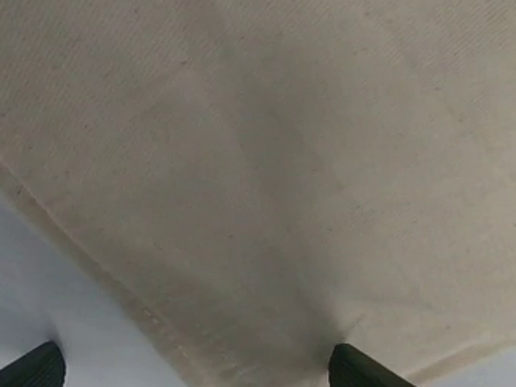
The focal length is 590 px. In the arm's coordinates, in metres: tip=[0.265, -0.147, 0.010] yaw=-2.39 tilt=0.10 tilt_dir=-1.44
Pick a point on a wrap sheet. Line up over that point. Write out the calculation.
Wrap sheet: at (306, 132)
Spot straight below the gripper: (194, 356)
Error right in the picture ≈ 0.019 m
Error up in the picture ≈ 0.066 m
Picture right, in the arm's axes = (cos(yaw), sin(yaw)) = (cos(-2.39), sin(-2.39)) = (-0.731, -0.683)
Picture up, in the arm's axes = (-sin(yaw), cos(yaw)) = (0.683, -0.731)
Move = error right * picture right + error up * picture up = 0.019 * (-0.731, -0.683) + 0.066 * (0.683, -0.731) = (0.031, -0.061) m
New position = tip + move = (0.265, -0.147) + (0.031, -0.061) = (0.296, -0.208) m
Length of the move = sqrt(0.031^2 + (-0.061)^2) = 0.068 m
Lined up before moving (within 0.02 m)? 0.068 >= 0.02, so no
